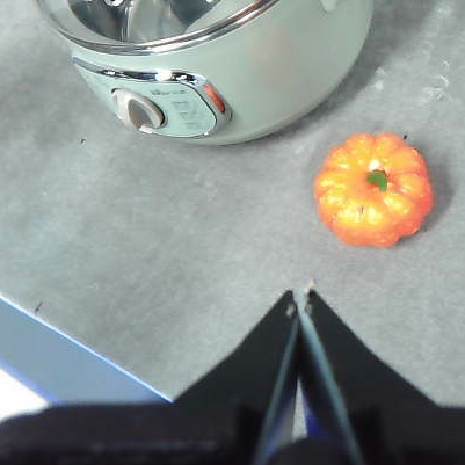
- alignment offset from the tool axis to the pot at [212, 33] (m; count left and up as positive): +0.053, +0.053
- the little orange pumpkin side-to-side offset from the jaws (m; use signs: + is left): -0.049
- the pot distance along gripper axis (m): 0.224
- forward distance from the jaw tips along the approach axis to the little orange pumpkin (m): 0.214
